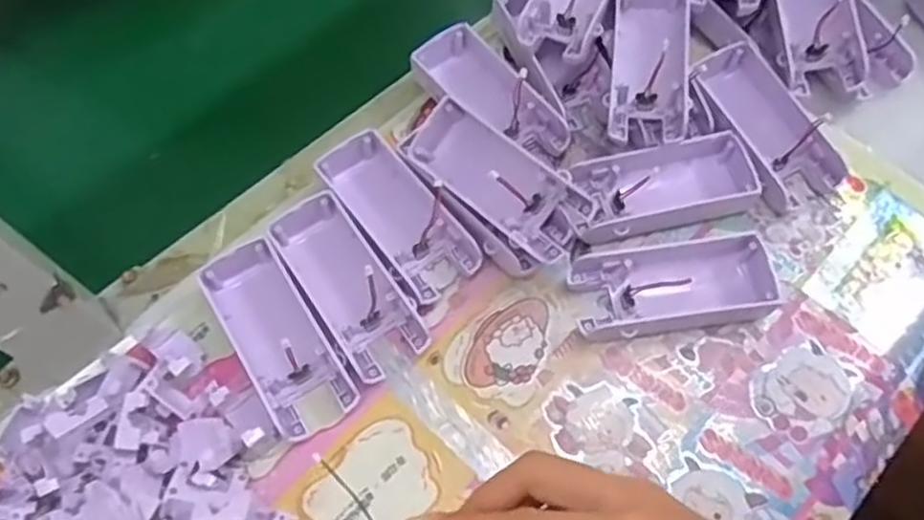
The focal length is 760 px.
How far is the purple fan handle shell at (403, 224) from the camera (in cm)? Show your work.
Endpoints: (343, 142), (452, 281)
Physical size ≈ 10.3 cm
Size in pixels = sqrt((452 - 343)^2 + (281 - 142)^2) = 177 px
Depth = focal length * physical size / size in pixels = 760 * 10.3 / 177 = 44.2 cm
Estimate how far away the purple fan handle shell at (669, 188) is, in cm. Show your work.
Endpoints: (574, 224), (760, 183)
Physical size ≈ 11.2 cm
Size in pixels = sqrt((760 - 574)^2 + (224 - 183)^2) = 190 px
Depth = focal length * physical size / size in pixels = 760 * 11.2 / 190 = 44.8 cm
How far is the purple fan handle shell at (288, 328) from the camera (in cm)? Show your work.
Endpoints: (230, 251), (326, 428)
Physical size ≈ 10.9 cm
Size in pixels = sqrt((326 - 230)^2 + (428 - 251)^2) = 201 px
Depth = focal length * physical size / size in pixels = 760 * 10.9 / 201 = 41.2 cm
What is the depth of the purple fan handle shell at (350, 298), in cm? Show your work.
Endpoints: (312, 195), (415, 354)
Physical size ≈ 10.6 cm
Size in pixels = sqrt((415 - 312)^2 + (354 - 195)^2) = 189 px
Depth = focal length * physical size / size in pixels = 760 * 10.6 / 189 = 42.6 cm
